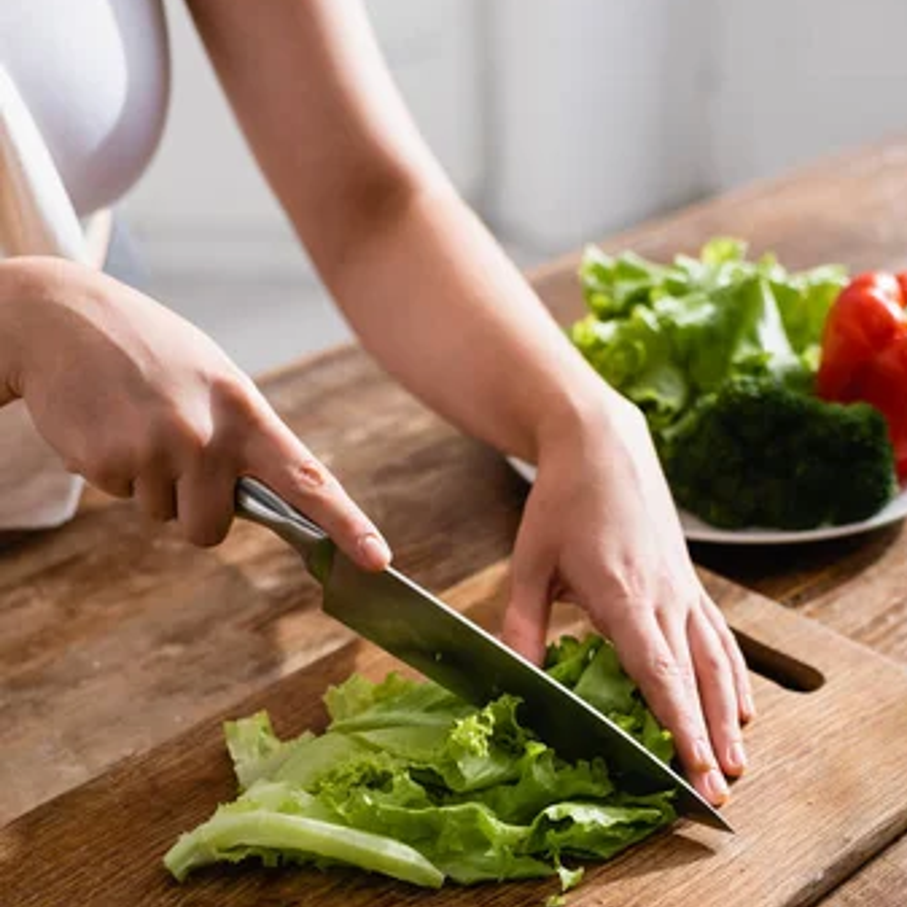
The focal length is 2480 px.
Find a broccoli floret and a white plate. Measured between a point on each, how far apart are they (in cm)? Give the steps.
Broccoli floret: at (779, 458), depth: about 114.8 cm
White plate: at (892, 512), depth: about 115.9 cm
Difference in the image plane: about 5.9 cm
Depth difference = 115.9 - 114.8 = 1.1 cm
Total distance = sqrt(difference in the image plane^2 + depth difference^2) = sqrt(5.9^2 + 1.1^2) = 6.0 cm
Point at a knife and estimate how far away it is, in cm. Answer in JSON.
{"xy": [461, 652], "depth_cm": 99.9}
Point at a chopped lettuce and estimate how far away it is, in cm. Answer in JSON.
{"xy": [434, 787], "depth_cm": 98.3}
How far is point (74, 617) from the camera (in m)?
1.115
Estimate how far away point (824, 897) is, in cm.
97.1
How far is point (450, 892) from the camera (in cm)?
95.9
